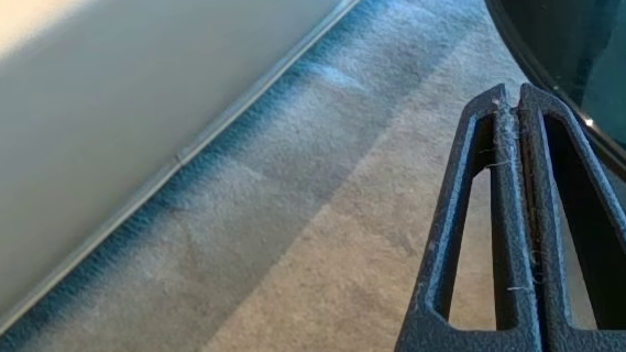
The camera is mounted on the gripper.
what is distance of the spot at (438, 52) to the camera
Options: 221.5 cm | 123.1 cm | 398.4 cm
123.1 cm
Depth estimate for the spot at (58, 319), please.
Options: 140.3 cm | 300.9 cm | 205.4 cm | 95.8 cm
95.8 cm
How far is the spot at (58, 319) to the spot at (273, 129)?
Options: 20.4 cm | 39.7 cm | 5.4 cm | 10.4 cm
39.7 cm
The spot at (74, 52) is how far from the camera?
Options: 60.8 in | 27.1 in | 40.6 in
27.1 in
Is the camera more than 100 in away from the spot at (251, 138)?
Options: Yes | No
No
